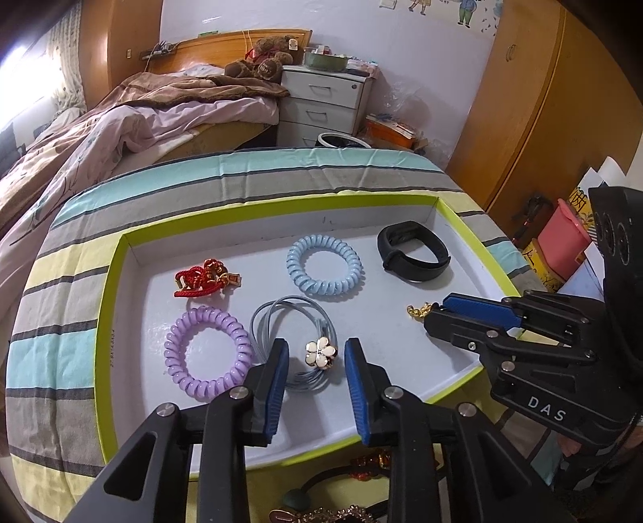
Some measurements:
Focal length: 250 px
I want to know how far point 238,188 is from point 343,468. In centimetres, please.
Around 24.5 centimetres.
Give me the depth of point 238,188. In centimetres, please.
I'd say 22.6 centimetres.
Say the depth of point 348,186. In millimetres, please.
Depth: 257 millimetres.
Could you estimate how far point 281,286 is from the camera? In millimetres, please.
That's 162 millimetres.
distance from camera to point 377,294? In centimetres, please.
Estimated at 17.0 centimetres.
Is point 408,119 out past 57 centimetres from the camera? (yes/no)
yes
